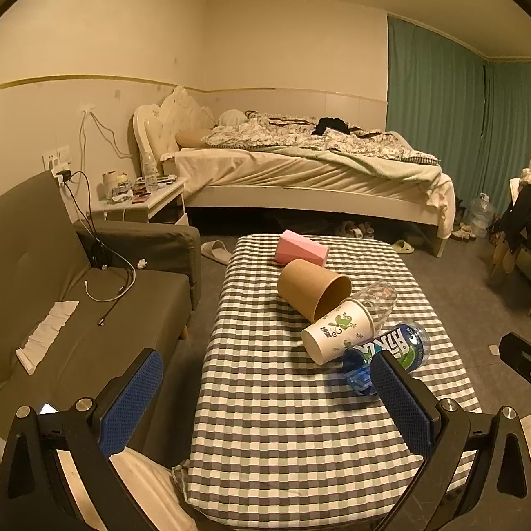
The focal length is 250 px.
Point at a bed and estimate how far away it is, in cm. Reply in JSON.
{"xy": [308, 172], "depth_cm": 135.6}
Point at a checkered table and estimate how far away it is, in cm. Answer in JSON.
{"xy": [275, 440], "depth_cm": 23.8}
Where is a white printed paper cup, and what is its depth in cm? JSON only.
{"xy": [337, 331], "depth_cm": 30.0}
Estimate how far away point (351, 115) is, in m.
2.268
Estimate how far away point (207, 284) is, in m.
1.276
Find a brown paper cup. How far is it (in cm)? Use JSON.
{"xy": [311, 288], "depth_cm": 35.0}
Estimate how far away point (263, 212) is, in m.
1.833
